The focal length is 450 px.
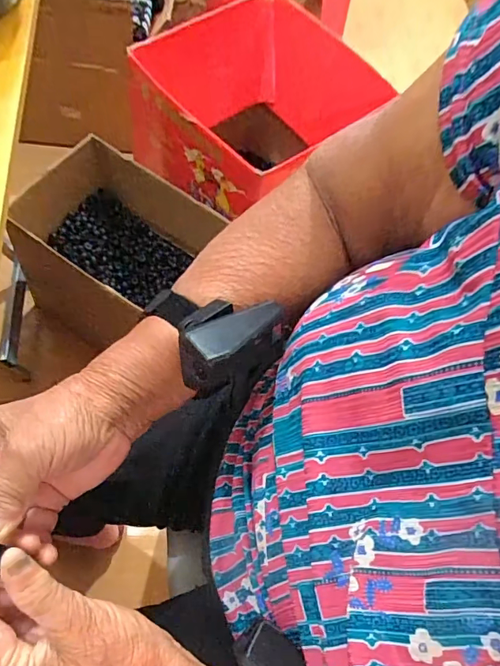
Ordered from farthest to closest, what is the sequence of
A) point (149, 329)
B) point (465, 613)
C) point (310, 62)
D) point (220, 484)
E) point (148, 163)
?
point (310, 62)
point (148, 163)
point (220, 484)
point (149, 329)
point (465, 613)

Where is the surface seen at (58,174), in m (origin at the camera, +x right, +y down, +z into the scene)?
(-0.366, -0.263, 0.936)

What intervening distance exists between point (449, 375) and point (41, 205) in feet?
2.980

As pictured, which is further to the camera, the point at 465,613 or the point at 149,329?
the point at 149,329

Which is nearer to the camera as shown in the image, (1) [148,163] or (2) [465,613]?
(2) [465,613]

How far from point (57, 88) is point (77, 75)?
54mm

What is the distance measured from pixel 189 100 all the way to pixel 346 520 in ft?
3.459

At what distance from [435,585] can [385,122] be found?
9.15 inches

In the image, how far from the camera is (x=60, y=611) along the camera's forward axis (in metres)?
0.195

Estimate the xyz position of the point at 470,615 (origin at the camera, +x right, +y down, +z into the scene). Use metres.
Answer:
(0.081, 0.104, 0.150)

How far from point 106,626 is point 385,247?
266 mm

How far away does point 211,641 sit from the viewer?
1.122 feet

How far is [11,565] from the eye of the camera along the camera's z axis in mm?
198

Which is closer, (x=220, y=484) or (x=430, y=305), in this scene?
(x=430, y=305)

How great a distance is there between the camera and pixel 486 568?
0.152 meters

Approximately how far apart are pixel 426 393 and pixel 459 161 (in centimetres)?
10.5

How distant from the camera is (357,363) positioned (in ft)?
0.740

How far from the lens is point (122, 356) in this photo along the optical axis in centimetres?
26.8

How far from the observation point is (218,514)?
30.3 cm

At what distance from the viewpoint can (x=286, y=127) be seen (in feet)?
4.068

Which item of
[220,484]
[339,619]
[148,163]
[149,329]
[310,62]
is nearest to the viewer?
[339,619]

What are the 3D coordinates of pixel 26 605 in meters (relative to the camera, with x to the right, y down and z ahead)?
(-0.118, 0.143, 0.195)

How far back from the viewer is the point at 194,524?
42.7 cm
